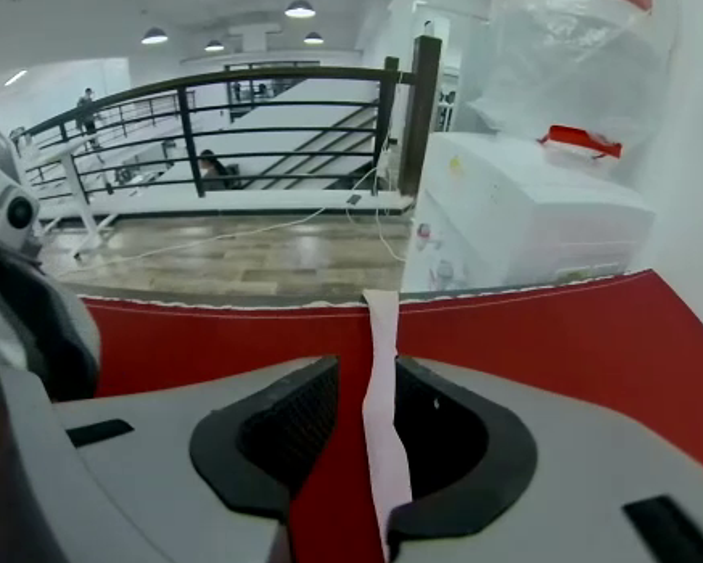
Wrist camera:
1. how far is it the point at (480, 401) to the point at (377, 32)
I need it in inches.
182.4 in
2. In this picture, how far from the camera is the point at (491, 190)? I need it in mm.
218 mm
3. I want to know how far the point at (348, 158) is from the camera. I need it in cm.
171.3 cm
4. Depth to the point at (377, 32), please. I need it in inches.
102.3 in
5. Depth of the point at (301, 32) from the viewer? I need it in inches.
115.1 in
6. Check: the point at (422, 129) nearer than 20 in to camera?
no
